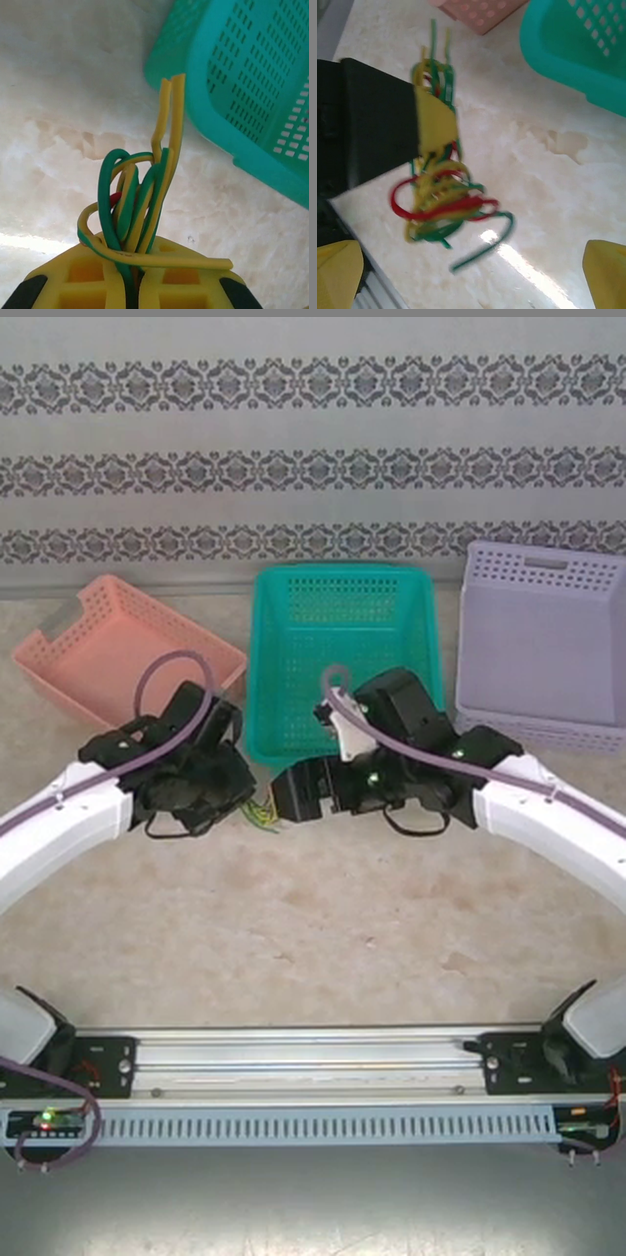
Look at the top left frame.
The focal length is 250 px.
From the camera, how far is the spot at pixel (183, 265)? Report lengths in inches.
Close to 2.7 inches.

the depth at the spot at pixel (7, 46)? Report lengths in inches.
About 6.1 inches.

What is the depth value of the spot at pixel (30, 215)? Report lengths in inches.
7.4 inches from the camera.

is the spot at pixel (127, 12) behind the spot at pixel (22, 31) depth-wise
yes

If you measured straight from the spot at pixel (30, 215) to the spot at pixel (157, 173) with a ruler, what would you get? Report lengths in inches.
Straight line: 6.2 inches.

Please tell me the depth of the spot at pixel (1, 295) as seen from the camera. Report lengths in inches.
It's about 7.4 inches away.

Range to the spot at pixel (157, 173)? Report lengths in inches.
Estimated at 2.8 inches.

